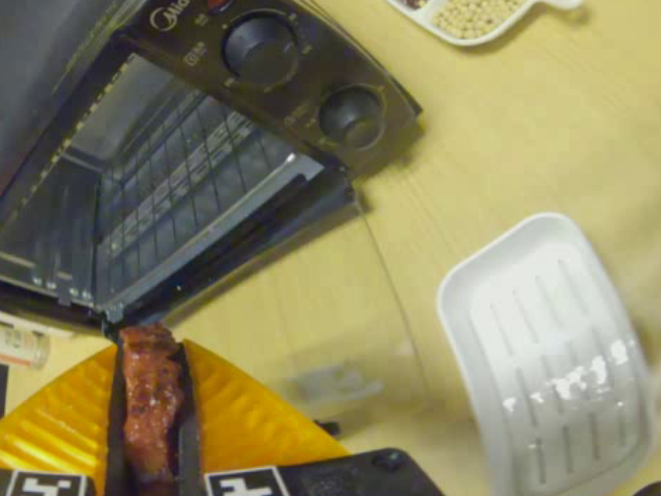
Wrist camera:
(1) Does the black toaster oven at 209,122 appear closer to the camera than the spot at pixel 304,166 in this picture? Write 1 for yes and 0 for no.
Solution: 0
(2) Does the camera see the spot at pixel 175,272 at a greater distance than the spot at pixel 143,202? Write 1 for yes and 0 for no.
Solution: 0
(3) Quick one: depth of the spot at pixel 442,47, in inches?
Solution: 12.1
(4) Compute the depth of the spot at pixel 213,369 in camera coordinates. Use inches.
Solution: 5.0
